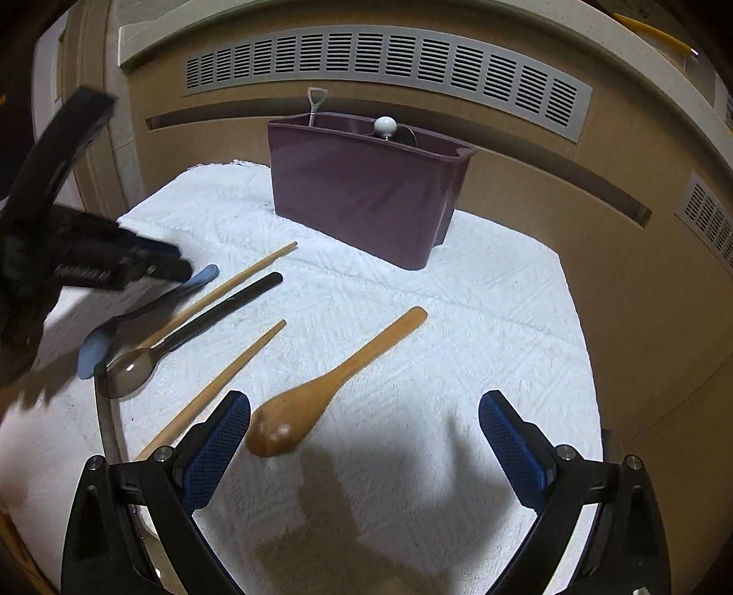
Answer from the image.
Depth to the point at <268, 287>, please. The depth of the point at <268, 287> is 20.7 cm.
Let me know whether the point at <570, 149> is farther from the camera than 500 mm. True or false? false
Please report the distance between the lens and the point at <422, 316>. The camera sees the point at <422, 316> at a depth of 19.7 cm.
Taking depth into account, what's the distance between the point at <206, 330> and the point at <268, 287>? The 3D distance between the point at <206, 330> and the point at <268, 287> comes to 5.8 cm.
